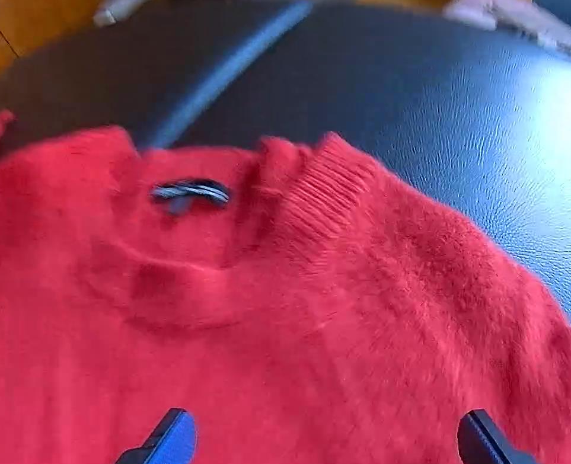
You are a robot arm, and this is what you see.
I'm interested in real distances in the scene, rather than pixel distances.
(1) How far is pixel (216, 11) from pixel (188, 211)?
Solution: 0.278 meters
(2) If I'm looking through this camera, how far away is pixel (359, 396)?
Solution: 0.116 meters
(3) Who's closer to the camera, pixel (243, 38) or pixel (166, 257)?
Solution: pixel (166, 257)
